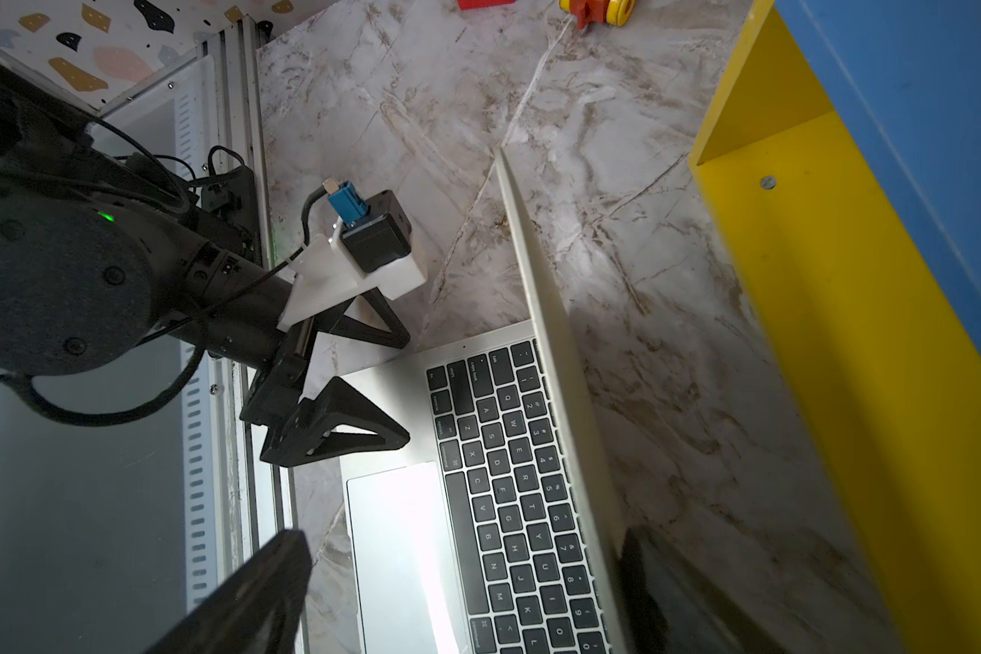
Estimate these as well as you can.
Q1. Determine the lateral and vertical displacement of the end effector required to align it with the blue board at 907,61 in the gripper's frame. Tell me briefly.
A1. Just 16.3 cm to the right and 11.0 cm up.

Q2. From fingertips to the laptop at 486,528, what's the distance? Tell me briefly.
A2. 21.1 cm in a straight line.

Q3. How far ahead of your fingertips is the blue board at 907,61, counting only the way the gripper faces? Tell me briefly.
A3. 10.6 cm ahead.

